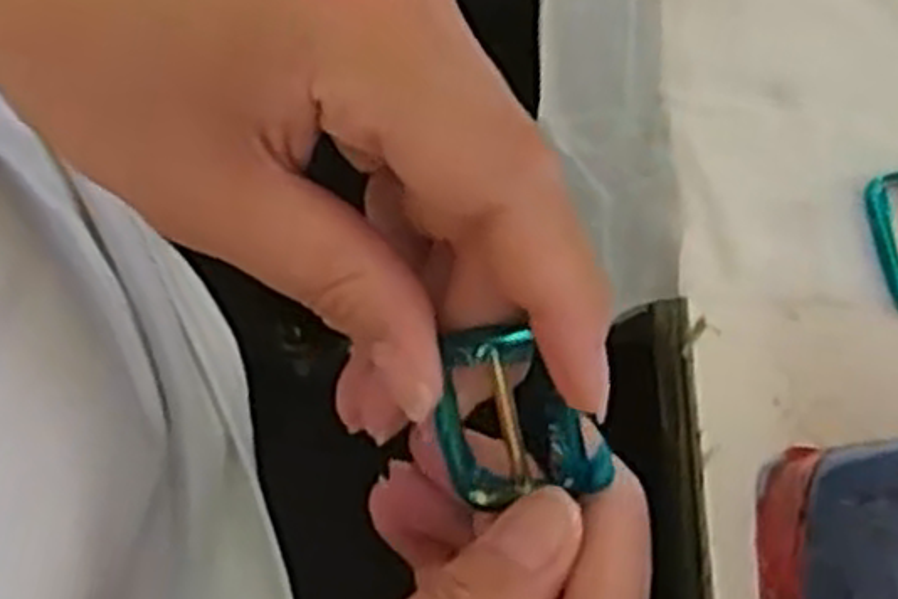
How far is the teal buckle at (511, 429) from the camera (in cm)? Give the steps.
Edges: (502, 323), (502, 509)
True size ≈ 4.1 cm
Apparent size = 509 - 323 = 186 px
Focal length ≈ 1190 px
Depth = focal length × true size / apparent size = 1190 × 4.1 / 186 = 26.2 cm
